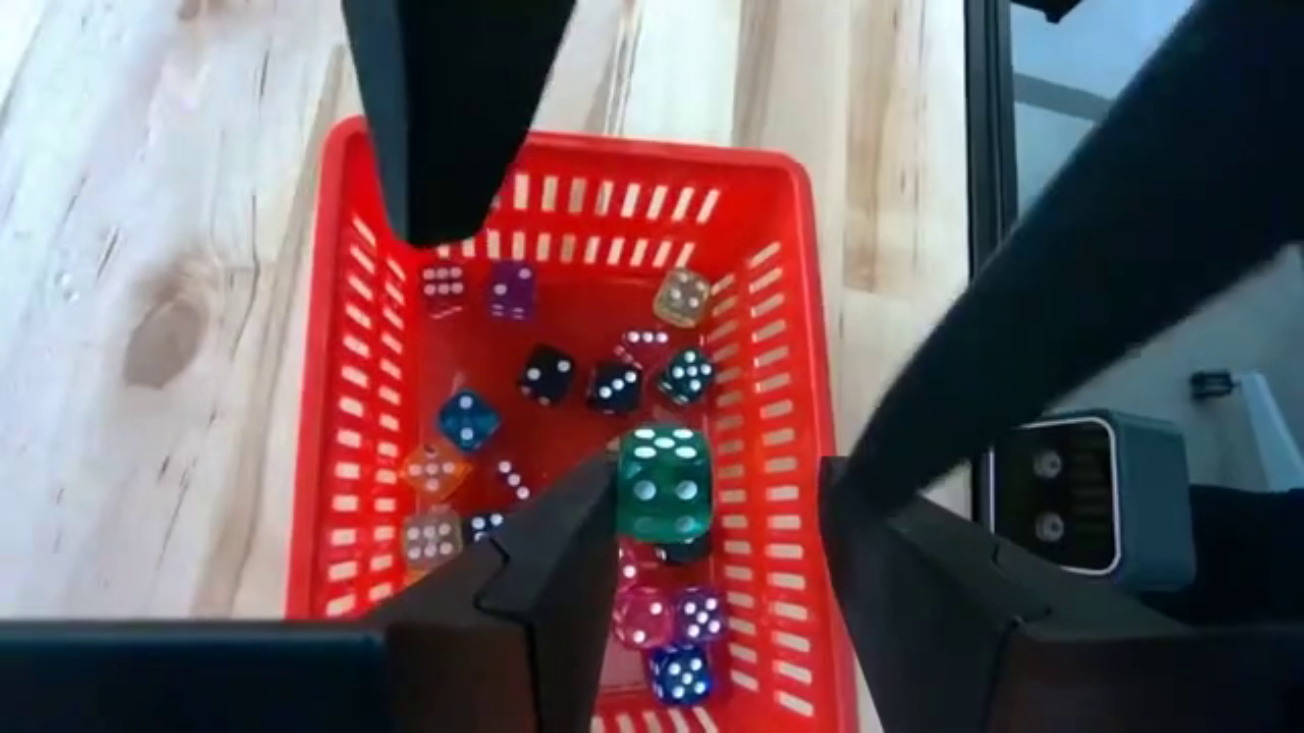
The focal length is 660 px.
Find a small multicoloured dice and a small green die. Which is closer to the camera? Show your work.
Small multicoloured dice: pixel (514, 273), depth ≈ 18.9 cm
Small green die: pixel (663, 469), depth ≈ 9.7 cm
Comparison: 9.7 < 18.9
Closer to the camera: small green die
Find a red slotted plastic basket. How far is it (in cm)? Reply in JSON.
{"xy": [618, 210], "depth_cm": 17.9}
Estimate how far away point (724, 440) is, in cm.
19.5
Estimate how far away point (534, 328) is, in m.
0.197
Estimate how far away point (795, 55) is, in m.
0.247
